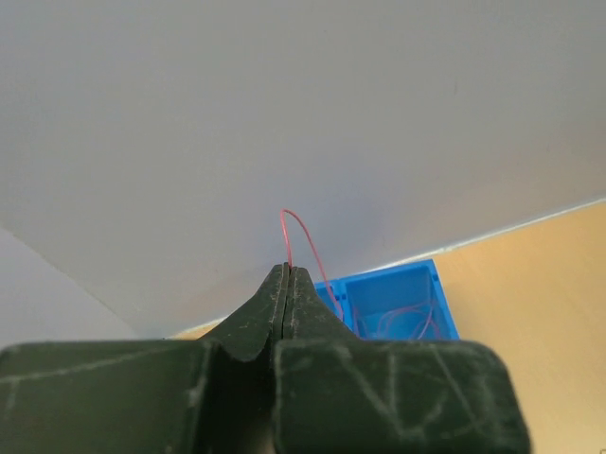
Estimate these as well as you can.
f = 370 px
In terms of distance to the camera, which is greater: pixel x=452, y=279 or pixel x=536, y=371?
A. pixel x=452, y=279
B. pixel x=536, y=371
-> A
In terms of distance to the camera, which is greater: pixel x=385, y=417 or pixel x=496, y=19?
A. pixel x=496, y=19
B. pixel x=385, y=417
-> A
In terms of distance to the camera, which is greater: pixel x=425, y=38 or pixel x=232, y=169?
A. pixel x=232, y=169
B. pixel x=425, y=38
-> A
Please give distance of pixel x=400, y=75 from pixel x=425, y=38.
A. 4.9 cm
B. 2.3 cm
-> A
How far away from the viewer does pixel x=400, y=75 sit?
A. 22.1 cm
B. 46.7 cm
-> B
